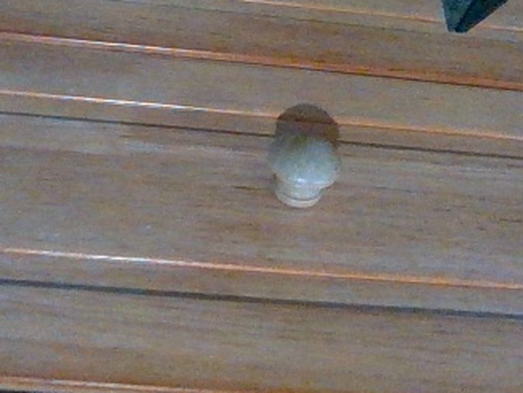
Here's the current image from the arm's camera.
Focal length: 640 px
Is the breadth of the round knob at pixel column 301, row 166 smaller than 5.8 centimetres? Yes
